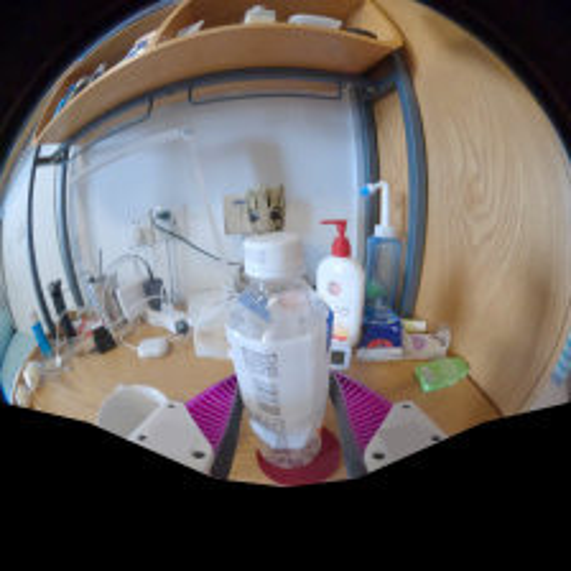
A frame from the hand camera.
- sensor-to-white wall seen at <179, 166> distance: 35.2 centimeters
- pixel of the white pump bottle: <337, 281>
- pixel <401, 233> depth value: 32.8 centimeters
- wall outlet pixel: <258, 207>
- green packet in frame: 1
